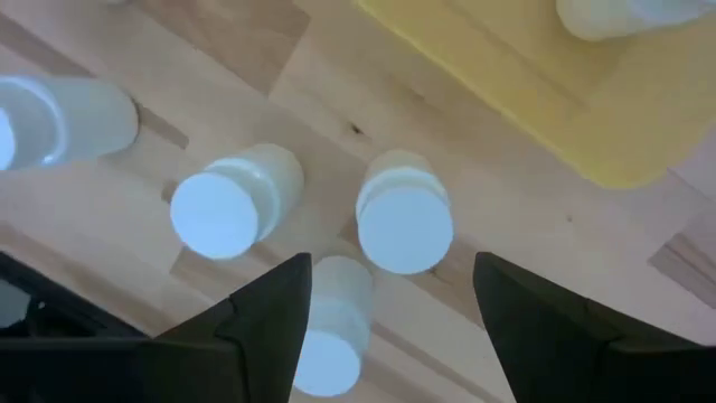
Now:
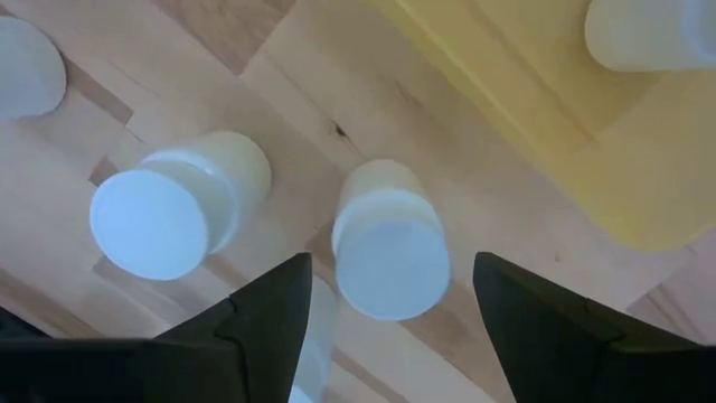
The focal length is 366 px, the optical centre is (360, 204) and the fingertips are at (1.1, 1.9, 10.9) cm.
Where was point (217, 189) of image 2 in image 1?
[261, 185]
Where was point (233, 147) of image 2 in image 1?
[271, 154]
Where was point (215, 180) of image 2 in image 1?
[260, 180]
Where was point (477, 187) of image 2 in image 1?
[481, 163]
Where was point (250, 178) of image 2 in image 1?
[286, 177]
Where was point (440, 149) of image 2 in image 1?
[445, 134]
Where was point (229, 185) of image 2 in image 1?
[271, 184]
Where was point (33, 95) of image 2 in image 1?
[112, 135]
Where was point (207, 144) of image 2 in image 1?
[251, 153]
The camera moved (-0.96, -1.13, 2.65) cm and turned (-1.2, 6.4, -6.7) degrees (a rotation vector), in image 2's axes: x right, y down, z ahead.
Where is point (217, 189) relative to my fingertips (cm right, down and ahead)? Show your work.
In image 1: (261, 185)
Lens distortion: small
Without the rotation = (261, 185) rotated by (1.2, -6.4, 6.7) degrees = (219, 162)
Shift in y = 162 - 189 = -27 px
Pixels from centre = 162 - 204 = -42 px
Depth = (focal length * move down - pixels from centre * move ahead) / shift = (366 * (-1.13) - (-42) * 2.65) / (-27) = (-413.58 - (-111.3)) / (-27) = -302.28 / (-27) = 11.2 cm
Right of the camera = (x - centre x) * depth / focal length = (217 - 360) * 11.2 / 366 = -4.4 cm
Down from the camera = (y - centre y) * depth / focal length = (189 - 204) * 11.2 / 366 = -0.5 cm
Offset = (right, down, depth) - fingertips = (-4.4, -0.5, 11.2) - (1.1, 1.9, 10.9) = (-5.5, -2.4, 0.3) cm
Is that point where the fingertips would close? no
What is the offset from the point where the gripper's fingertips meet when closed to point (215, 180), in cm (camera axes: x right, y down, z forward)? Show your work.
In image 1: (260, 180)
Lens distortion: small
Without the rotation = (260, 180) rotated by (1.2, -6.4, 6.7) degrees = (218, 157)
Shift in y = 157 - 180 = -23 px
Pixels from centre = 157 - 204 = -47 px
Depth = (focal length * move down - pixels from centre * move ahead) / shift = (366 * (-1.13) - (-47) * 2.65) / (-23) = (-413.58 - (-124.55)) / (-23) = -289.03 / (-23) = 12.6 cm
Right of the camera = (x - centre x) * depth / focal length = (215 - 360) * 12.6 / 366 = -5.0 cm
Down from the camera = (y - centre y) * depth / focal length = (180 - 204) * 12.6 / 366 = -0.8 cm
Offset = (right, down, depth) - fingertips = (-5.0, -0.8, 12.6) - (1.1, 1.9, 10.9) = (-6.1, -2.7, 1.7) cm
Is that point where the fingertips would close? no
